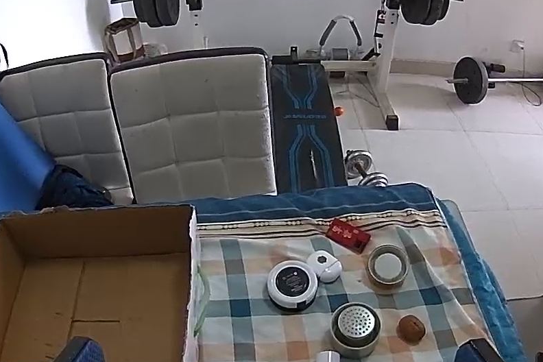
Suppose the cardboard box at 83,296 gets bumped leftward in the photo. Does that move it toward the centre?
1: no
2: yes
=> 1
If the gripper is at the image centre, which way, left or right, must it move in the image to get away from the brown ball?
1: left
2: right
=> 1
